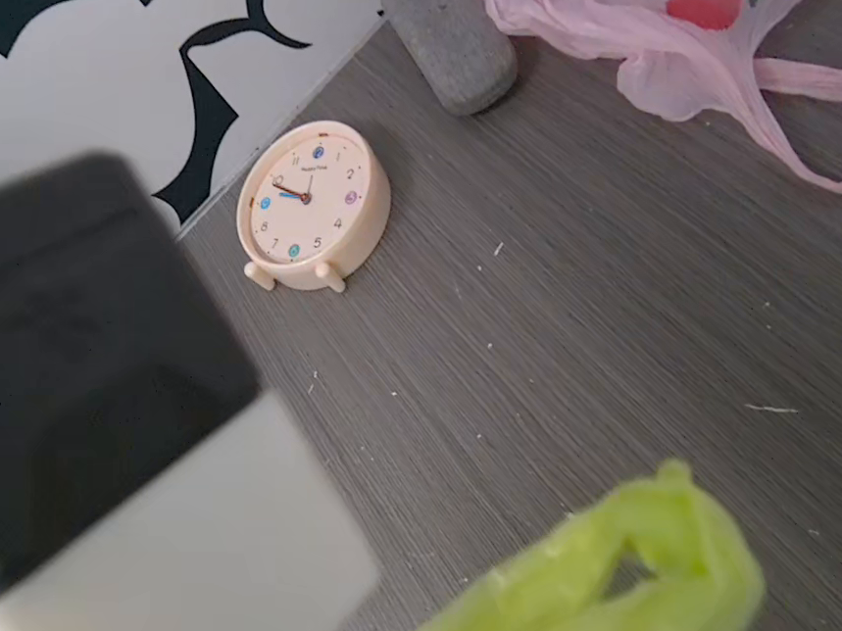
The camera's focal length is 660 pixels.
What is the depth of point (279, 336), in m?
0.526
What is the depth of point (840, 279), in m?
0.350
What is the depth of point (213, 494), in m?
0.056
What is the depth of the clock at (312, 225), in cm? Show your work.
Real size ≈ 13.1 cm
Edges: (310, 289), (316, 121)
Size in the image = sqrt((316 - 310)^2 + (289 - 121)^2) = 168 px
Distance = focal length * real size / size in the image = 660 * 13.1 / 168 = 51.5 cm
